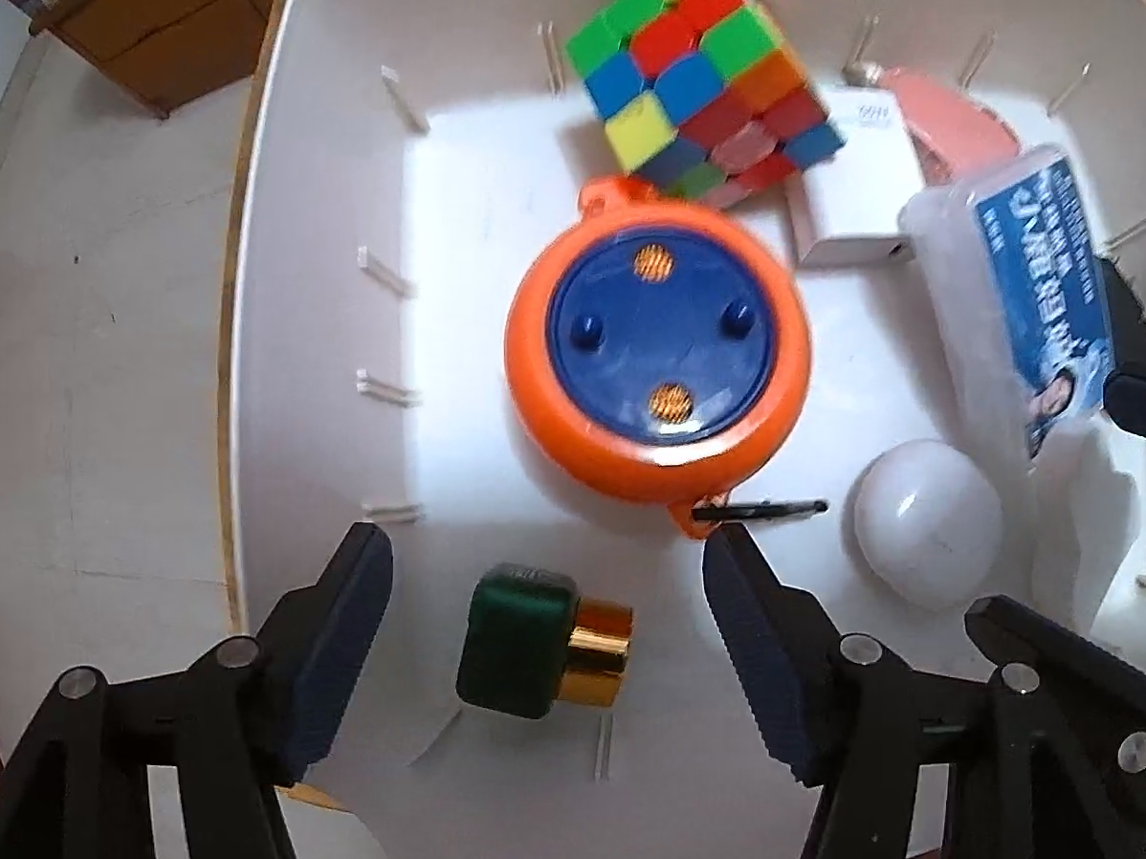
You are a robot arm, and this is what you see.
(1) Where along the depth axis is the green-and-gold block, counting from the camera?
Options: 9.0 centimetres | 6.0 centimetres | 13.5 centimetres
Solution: 13.5 centimetres
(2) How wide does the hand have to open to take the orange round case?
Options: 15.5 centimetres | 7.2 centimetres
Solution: 7.2 centimetres
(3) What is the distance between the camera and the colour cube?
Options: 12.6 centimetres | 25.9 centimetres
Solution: 12.6 centimetres
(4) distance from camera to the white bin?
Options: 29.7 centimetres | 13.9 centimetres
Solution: 13.9 centimetres
